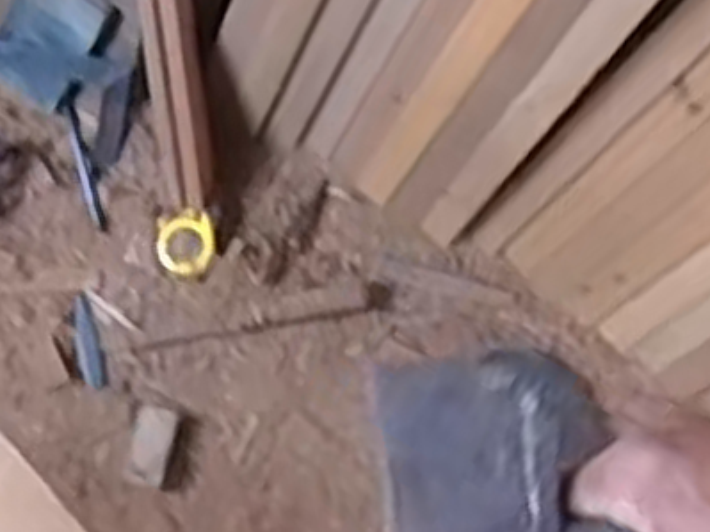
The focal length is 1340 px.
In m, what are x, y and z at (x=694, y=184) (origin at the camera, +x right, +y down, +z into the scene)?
(0.271, -0.066, 1.122)

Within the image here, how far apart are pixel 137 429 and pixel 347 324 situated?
0.222 m

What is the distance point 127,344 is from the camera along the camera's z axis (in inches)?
49.66

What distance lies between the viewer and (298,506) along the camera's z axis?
1284 mm

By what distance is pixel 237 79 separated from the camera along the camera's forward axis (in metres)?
1.246

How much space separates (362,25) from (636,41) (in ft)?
0.719

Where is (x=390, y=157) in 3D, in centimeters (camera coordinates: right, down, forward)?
(3.2, -10.0, 124.3)

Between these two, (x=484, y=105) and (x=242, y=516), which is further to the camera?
(x=242, y=516)

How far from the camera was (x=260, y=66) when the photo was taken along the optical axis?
1.203 meters

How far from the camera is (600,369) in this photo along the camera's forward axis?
1.322 m

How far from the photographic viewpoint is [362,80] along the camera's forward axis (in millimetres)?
1181

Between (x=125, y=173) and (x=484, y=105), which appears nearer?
(x=484, y=105)

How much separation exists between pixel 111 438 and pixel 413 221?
35.7 cm

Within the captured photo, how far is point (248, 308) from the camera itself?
4.161ft

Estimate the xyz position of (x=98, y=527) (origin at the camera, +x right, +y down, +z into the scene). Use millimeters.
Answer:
(-242, 248, 1252)

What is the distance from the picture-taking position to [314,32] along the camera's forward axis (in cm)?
114.5

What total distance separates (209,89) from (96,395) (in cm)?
31.0

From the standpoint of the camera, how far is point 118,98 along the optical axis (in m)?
1.271

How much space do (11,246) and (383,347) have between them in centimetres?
36.9

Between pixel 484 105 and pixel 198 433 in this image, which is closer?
pixel 484 105

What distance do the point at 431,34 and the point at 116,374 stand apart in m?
0.441
